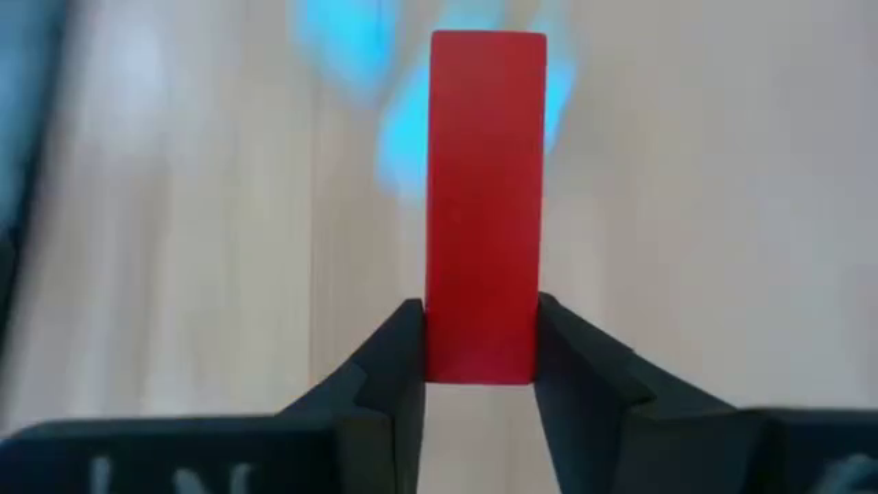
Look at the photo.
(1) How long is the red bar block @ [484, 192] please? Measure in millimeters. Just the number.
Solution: 74
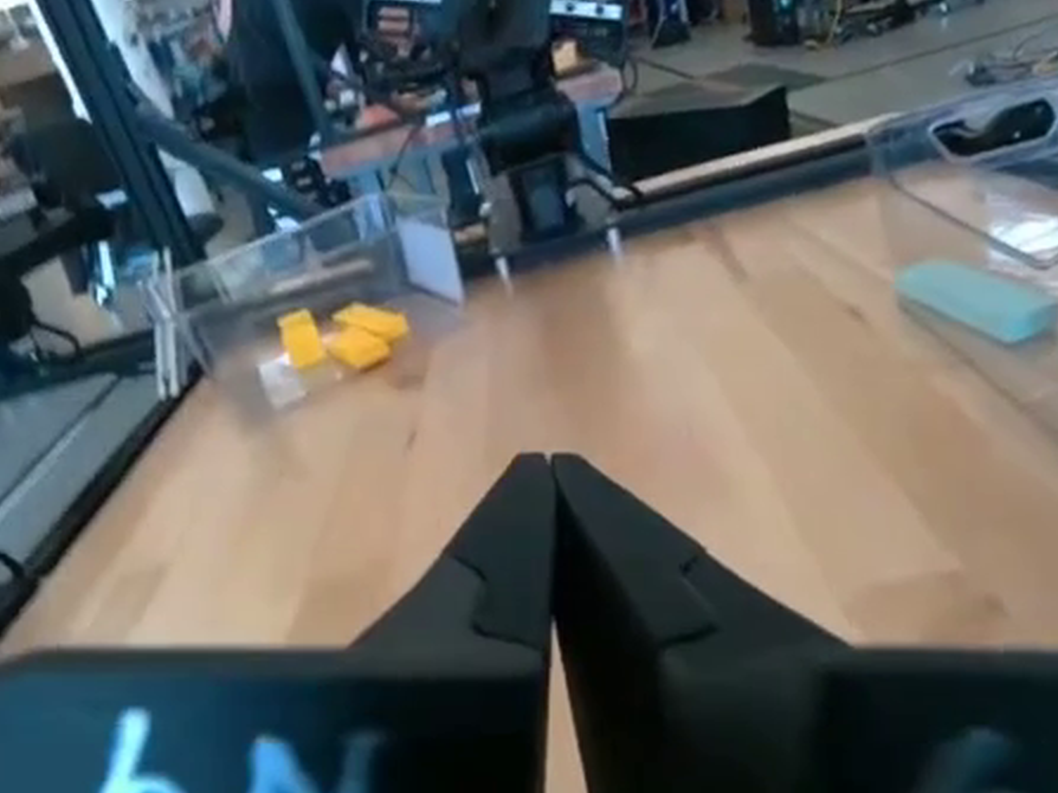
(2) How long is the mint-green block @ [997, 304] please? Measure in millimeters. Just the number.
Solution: 96
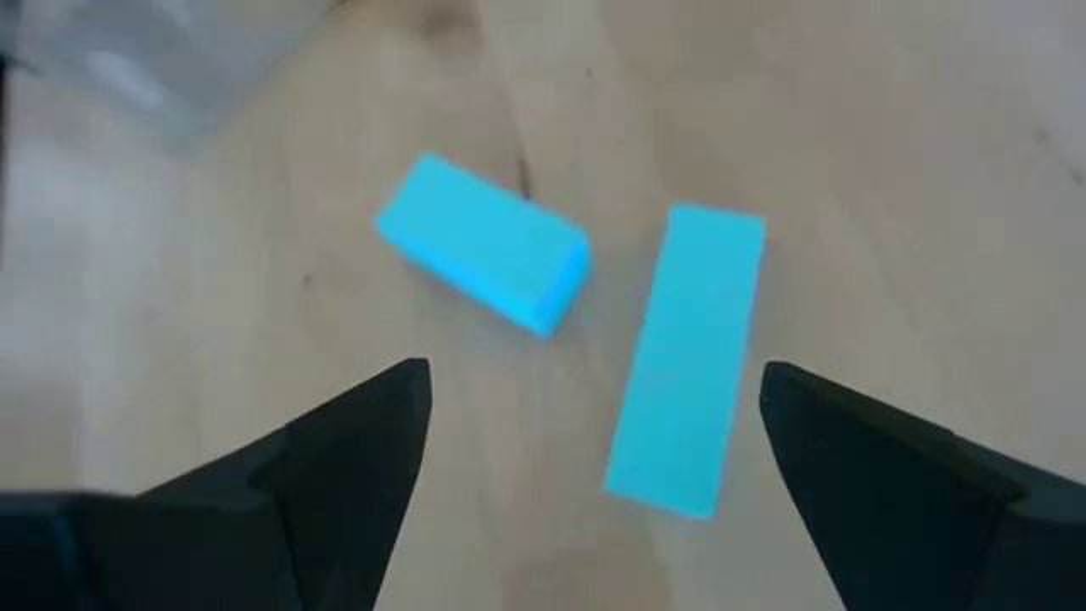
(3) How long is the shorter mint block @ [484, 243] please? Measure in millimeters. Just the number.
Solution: 70
